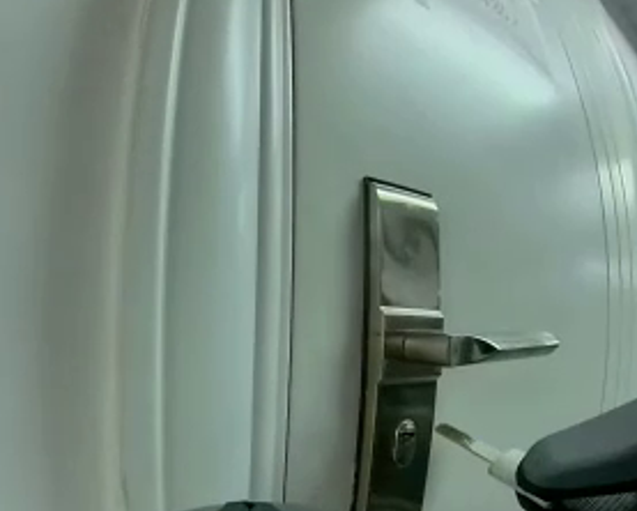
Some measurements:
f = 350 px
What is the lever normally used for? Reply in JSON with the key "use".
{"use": "opening the door"}
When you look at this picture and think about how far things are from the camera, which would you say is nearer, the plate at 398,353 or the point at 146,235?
point at 146,235
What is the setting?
The camera is close up in front of a pale, closed door and its frame.
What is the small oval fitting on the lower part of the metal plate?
A keyhole lock cylinder
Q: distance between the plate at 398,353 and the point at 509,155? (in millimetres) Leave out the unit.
278
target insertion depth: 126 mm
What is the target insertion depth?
The target insertion depth is 126 mm.
